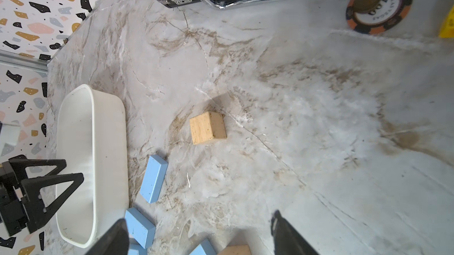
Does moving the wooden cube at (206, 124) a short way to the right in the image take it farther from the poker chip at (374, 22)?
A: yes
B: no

B

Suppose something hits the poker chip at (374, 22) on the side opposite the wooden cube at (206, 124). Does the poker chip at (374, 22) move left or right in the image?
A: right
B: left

B

